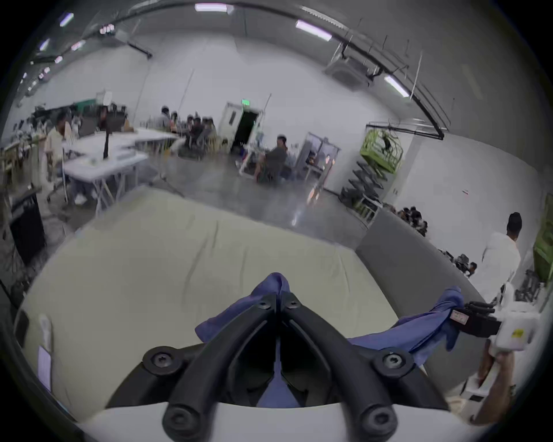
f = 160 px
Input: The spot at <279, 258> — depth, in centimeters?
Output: 98
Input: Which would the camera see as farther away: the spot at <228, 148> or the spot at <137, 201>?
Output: spot at <228, 148>
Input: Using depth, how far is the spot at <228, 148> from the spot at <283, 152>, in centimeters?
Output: 336
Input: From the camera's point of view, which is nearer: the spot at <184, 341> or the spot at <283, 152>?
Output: spot at <184, 341>
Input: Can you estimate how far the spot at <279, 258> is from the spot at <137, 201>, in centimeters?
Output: 105
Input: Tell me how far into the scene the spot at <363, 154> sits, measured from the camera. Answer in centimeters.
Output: 565
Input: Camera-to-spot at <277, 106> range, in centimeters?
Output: 551
